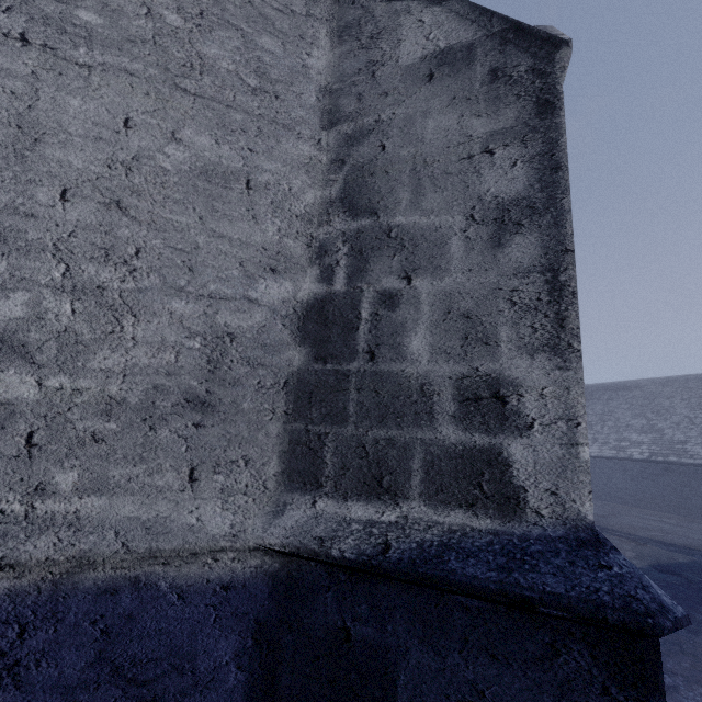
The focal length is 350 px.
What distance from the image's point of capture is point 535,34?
191 cm

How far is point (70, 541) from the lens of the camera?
1396mm

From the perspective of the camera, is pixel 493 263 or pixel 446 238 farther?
pixel 446 238

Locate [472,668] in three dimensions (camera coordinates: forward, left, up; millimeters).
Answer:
(1280, -442, -1158)

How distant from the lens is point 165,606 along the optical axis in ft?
4.61

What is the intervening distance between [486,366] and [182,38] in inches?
100

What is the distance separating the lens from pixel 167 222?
1.84 metres

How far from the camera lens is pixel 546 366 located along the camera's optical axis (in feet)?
5.05

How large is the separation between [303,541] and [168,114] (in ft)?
7.68

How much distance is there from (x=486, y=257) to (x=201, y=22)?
224 centimetres

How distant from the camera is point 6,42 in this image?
1.70 metres

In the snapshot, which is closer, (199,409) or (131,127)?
(199,409)

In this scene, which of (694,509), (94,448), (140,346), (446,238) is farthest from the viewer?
(694,509)

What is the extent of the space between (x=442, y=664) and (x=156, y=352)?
70.3 inches

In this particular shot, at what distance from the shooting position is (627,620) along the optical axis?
111cm

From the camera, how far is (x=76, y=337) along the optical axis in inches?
62.7

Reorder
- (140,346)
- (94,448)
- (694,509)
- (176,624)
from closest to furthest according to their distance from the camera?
1. (176,624)
2. (94,448)
3. (140,346)
4. (694,509)

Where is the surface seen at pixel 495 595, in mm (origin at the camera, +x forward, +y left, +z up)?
(1250, -514, -869)

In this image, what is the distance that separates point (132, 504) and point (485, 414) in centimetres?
163

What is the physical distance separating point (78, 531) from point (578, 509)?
201 centimetres

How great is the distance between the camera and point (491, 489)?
1.50 meters

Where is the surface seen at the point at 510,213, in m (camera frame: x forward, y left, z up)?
(1.76, -0.80, 0.69)

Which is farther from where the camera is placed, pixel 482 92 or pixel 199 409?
pixel 482 92
